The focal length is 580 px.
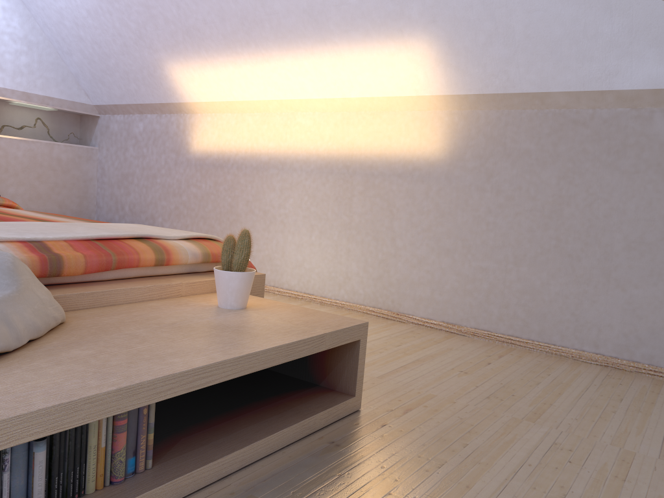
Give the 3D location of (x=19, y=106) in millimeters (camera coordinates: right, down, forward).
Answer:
(-2583, -1177, 4757)

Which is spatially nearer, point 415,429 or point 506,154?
point 415,429

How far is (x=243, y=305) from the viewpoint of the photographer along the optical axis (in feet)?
6.42

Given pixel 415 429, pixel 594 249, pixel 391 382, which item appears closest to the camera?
pixel 415 429

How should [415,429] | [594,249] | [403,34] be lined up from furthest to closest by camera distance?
[403,34], [594,249], [415,429]

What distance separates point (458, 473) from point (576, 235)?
171cm

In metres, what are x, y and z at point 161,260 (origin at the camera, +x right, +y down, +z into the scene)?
(-0.62, 0.04, 2.10)

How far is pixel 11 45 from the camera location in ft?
14.3

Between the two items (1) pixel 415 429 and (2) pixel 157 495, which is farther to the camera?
(1) pixel 415 429

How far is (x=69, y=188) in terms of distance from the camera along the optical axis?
16.0 ft

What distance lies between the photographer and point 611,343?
2787 mm

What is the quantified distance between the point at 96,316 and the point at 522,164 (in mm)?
2226

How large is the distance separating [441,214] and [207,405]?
194 centimetres

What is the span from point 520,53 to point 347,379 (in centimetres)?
183

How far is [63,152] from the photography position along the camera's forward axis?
15.7ft

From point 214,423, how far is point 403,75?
2.27 meters

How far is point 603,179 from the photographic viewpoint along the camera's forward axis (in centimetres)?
278

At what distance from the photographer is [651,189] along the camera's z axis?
267 centimetres

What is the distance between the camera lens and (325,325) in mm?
1816

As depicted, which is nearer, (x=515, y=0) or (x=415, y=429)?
(x=415, y=429)

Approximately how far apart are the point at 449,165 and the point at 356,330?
165 cm

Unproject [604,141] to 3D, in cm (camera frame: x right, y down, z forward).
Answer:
(132, -52, 277)

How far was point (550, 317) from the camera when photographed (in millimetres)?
2943
